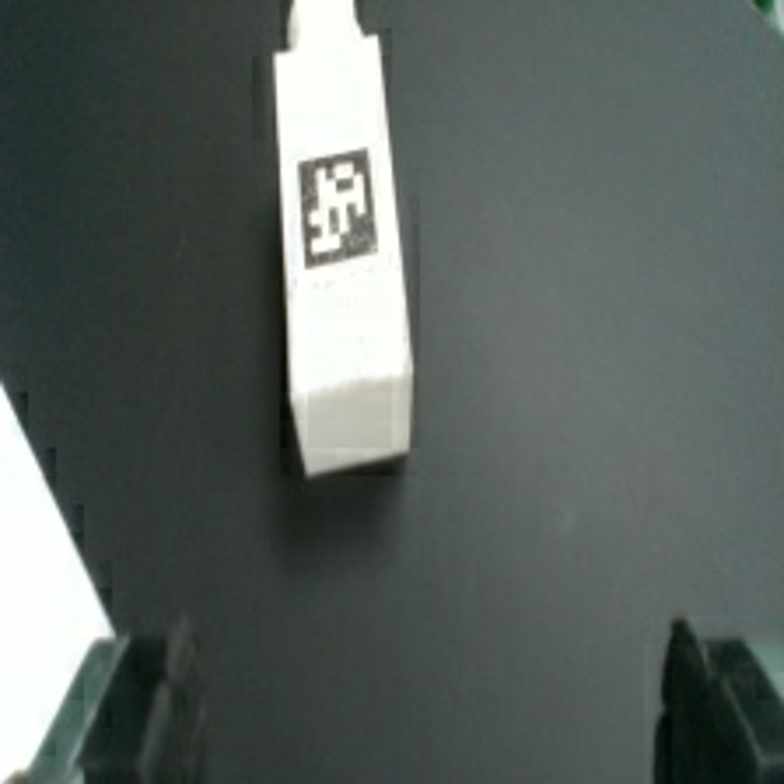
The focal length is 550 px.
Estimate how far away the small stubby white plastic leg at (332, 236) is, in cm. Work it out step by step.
Actual size ≈ 2.9 cm
Endpoints: (286, 238), (398, 234)
Size in pixels = √((398 − 286)² + (238 − 234)²) = 112 px
Distance = focal length × actual size ÷ size in pixels = 550 × 2.9 ÷ 112 = 14.2 cm
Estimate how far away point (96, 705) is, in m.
0.071
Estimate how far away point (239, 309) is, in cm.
17.4
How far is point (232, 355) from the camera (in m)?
0.170
